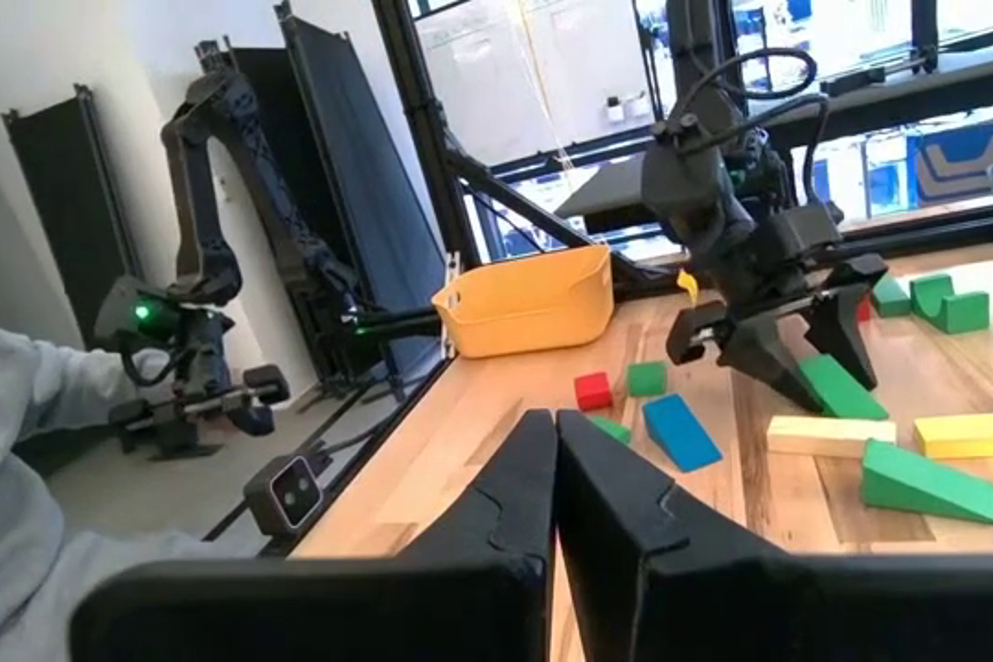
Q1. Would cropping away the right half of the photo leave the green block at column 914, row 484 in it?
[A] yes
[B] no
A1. B

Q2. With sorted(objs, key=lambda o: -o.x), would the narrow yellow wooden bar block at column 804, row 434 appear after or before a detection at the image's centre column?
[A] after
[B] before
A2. B

